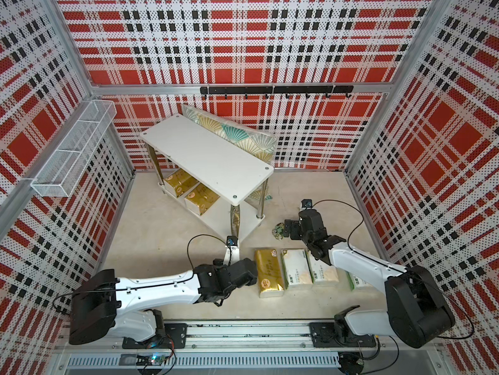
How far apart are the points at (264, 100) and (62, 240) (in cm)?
92.4
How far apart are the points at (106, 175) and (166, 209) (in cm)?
31.1
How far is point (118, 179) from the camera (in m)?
1.176
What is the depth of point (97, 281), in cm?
44.1
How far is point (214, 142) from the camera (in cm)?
88.1
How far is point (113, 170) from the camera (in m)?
1.124
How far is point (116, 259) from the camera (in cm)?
93.6
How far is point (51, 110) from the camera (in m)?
0.736
